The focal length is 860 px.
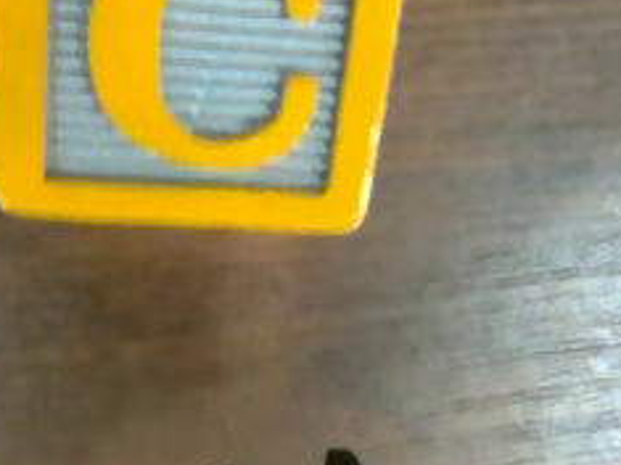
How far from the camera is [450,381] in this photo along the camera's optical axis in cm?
11.6

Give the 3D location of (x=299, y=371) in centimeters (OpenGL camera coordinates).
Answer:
(-0.2, -1.8, -11.1)

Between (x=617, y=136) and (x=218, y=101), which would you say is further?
(x=617, y=136)

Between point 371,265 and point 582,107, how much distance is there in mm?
31

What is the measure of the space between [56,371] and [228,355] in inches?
0.84

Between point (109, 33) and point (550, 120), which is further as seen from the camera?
point (550, 120)

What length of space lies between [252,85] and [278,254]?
0.041 metres

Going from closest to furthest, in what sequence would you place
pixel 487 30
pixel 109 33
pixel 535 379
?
pixel 109 33 < pixel 487 30 < pixel 535 379

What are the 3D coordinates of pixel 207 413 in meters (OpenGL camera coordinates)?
(-0.013, -0.023, -0.111)

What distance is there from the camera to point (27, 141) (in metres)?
0.063

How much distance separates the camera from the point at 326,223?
7.0 centimetres

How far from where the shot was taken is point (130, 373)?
107mm

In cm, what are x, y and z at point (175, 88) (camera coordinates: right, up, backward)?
(-1.0, 1.1, -6.3)

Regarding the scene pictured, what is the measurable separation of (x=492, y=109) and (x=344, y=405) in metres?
0.043

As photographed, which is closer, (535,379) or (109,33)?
(109,33)

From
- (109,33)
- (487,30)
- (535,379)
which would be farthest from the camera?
(535,379)

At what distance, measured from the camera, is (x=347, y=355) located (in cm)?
11.1

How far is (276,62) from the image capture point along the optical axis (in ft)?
0.210

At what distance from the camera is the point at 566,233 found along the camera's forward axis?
0.110 meters

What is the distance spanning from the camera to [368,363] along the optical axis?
0.112 m

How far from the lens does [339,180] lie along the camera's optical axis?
0.069 meters
